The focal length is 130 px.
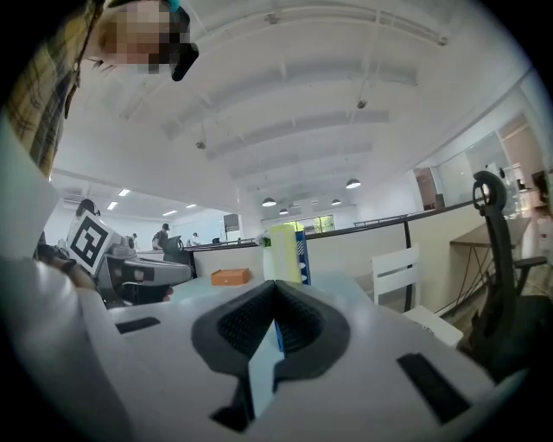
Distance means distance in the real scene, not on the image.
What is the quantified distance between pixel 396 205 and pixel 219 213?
7.066 meters

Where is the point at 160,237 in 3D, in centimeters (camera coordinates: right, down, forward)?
(-294.5, 50.6, 260.2)

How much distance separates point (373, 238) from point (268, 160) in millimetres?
4358

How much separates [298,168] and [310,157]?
2.292ft

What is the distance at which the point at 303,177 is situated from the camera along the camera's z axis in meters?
5.556

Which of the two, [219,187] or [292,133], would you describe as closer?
[292,133]

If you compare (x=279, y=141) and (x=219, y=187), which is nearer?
(x=279, y=141)

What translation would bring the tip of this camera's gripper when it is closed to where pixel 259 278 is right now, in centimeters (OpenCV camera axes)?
(-12.1, 37.7, 76.2)

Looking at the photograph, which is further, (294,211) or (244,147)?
(294,211)

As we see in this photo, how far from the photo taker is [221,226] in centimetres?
558.8

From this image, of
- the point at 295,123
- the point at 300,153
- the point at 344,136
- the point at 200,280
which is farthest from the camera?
the point at 300,153

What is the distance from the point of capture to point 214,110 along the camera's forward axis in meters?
2.073

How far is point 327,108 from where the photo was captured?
8.098 ft

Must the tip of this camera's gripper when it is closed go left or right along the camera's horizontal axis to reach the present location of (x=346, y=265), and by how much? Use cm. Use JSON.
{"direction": "right", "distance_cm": 47.3}

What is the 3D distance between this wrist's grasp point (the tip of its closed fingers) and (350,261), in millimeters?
890

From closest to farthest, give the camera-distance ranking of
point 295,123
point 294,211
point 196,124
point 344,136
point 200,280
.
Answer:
point 200,280, point 196,124, point 295,123, point 344,136, point 294,211

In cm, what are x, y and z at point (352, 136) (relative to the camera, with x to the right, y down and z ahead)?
(234.1, -255.5, 340.1)

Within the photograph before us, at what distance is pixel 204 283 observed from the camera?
0.828 meters

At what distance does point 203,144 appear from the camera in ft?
6.961

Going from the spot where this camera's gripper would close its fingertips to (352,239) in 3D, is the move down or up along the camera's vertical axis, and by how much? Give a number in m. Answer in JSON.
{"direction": "down", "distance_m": 0.095}

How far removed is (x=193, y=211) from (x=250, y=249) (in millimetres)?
6268

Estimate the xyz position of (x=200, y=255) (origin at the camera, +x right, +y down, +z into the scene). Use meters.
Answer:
(-0.684, 0.334, 1.041)

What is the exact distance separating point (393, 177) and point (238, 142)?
16.427 ft

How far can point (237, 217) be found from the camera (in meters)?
5.950

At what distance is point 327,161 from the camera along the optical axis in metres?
4.562

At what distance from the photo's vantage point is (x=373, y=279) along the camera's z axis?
611 mm

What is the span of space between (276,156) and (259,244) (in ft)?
13.665
